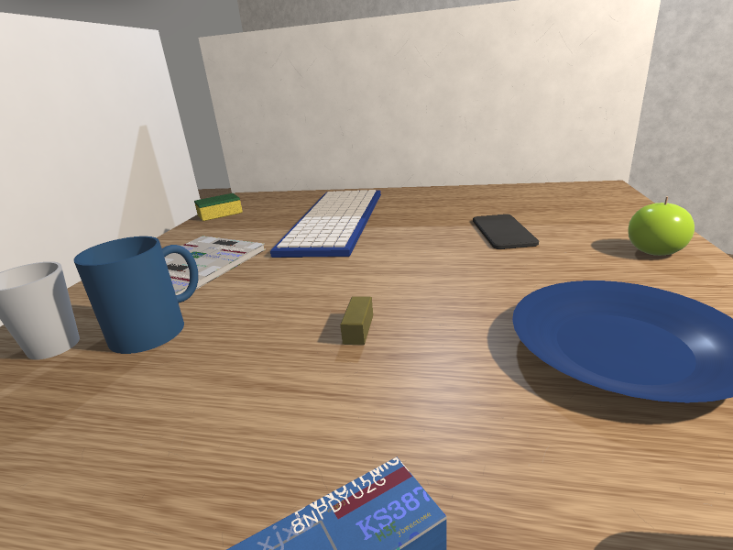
Out of the block at (356,321) and the sponge at (218,206), the one further from the camera is the sponge.
Taking depth into account, the sponge at (218,206) and the block at (356,321) are 23.5 in apart.
The range from the camera to the mug at (135,291) is 17.6 in.
The distance from the camera to the phone at (505,232) is 27.2 in.
